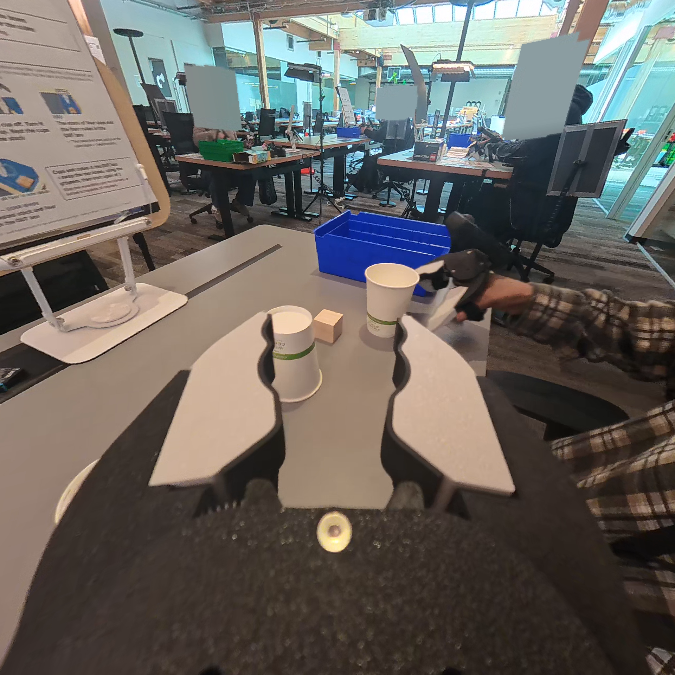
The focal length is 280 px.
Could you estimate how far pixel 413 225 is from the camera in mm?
741

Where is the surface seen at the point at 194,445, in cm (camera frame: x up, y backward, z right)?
(-2.6, -6.7, -3.4)

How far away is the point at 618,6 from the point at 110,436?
26.011 feet

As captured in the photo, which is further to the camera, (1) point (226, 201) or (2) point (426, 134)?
(2) point (426, 134)

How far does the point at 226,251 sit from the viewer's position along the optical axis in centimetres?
79.7

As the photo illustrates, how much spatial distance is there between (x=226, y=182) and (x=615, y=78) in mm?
5813

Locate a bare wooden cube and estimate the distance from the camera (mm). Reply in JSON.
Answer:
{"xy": [328, 326], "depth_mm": 477}

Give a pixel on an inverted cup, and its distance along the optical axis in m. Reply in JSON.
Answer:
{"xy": [294, 354], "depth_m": 0.353}

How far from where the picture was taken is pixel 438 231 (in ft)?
2.371

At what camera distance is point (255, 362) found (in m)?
0.094

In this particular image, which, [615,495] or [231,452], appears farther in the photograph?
[615,495]

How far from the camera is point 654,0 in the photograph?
12.237 ft

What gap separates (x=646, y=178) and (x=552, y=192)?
12.960 feet

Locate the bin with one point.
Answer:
(380, 244)

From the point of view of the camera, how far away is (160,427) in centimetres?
7.1

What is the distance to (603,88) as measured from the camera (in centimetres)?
438.8

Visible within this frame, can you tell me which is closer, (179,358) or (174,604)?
(174,604)

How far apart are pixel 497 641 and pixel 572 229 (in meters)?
4.704

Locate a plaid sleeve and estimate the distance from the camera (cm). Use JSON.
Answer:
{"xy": [599, 328], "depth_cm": 40.7}

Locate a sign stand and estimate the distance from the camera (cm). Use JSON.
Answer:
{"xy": [105, 321], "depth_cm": 50.6}

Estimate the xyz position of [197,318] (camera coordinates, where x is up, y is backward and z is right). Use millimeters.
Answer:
(36, -539, -267)

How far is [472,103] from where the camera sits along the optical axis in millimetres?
4732
